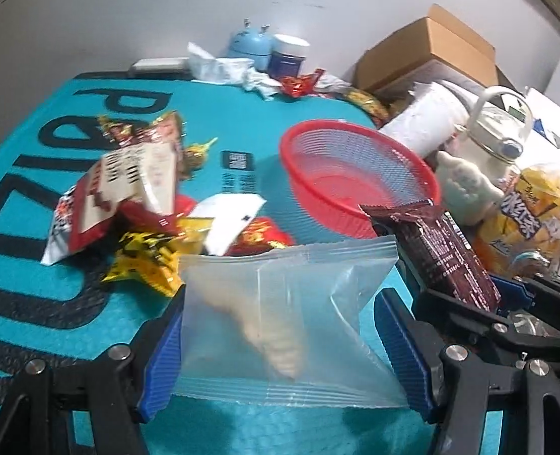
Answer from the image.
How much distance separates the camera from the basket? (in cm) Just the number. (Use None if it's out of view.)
38.8
